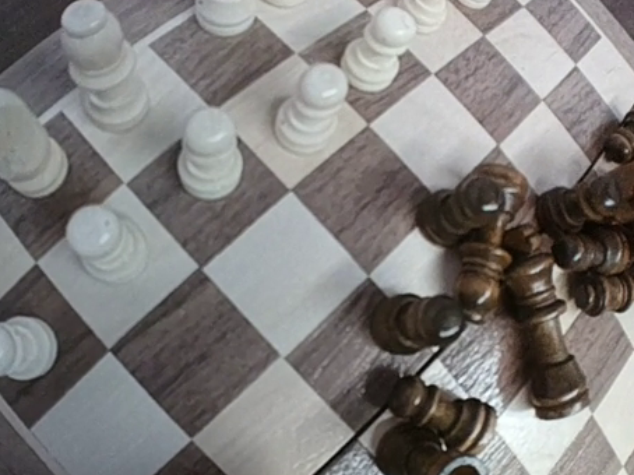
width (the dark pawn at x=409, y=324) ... 0.5 in
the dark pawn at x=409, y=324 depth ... 4.0 in
